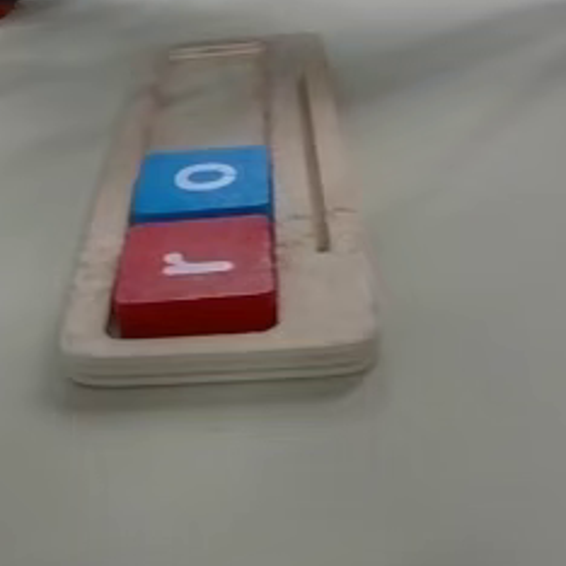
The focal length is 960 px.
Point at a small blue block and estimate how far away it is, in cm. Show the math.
Position in the image: (204, 182)
Endpoints: (137, 186), (270, 180)
Size in pixels = √((270 − 137)² + (186 − 180)²) = 133 px
Actual size ≈ 3.1 cm
Distance = focal length × actual size / size in pixels = 960 × 3.1 / 133 = 22.4 cm
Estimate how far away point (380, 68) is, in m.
0.30
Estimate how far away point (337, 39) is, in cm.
31.8
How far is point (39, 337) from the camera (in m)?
0.19
